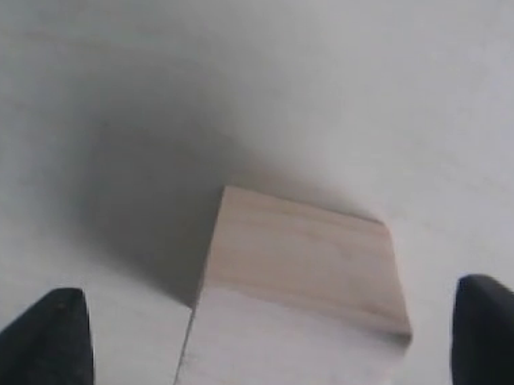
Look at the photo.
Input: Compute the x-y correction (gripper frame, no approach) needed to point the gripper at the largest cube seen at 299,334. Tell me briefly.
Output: You'd go 0.2 in to the right and 0.1 in down.
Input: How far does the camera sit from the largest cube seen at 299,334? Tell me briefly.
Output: That's 4.9 in.
